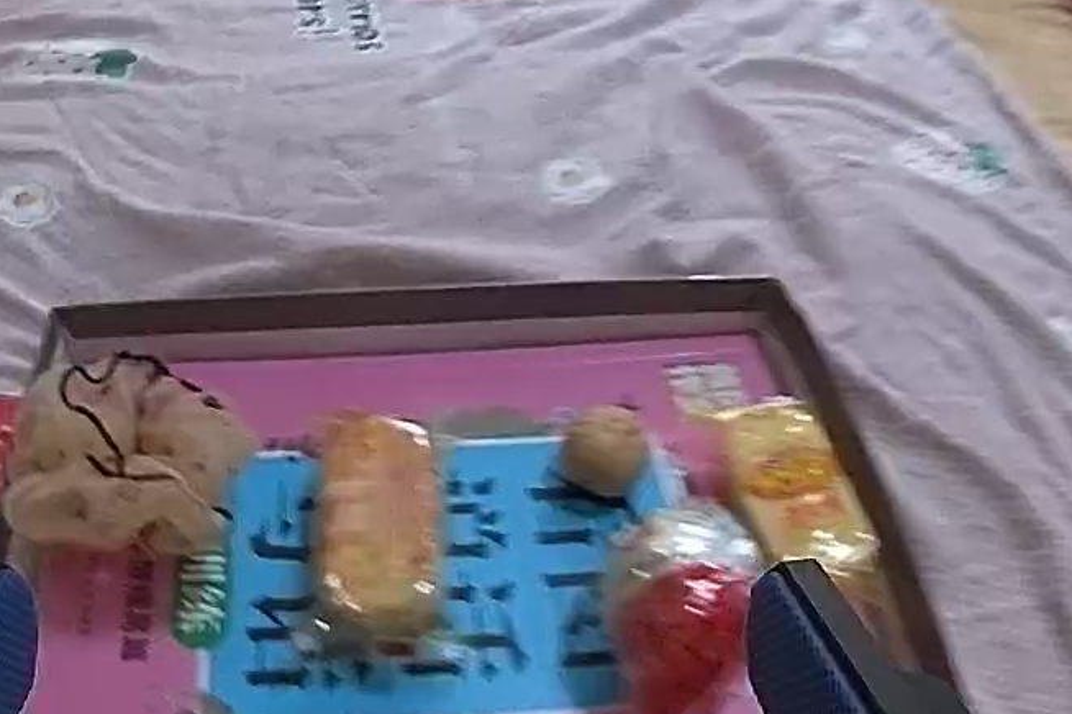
Of two statements, 'the beige scrunchie is left of the centre' and 'the beige scrunchie is right of the centre', which is true, the second or the first?
the first
Which side of the red wrapped sweet is the beige scrunchie on, left or right?
left
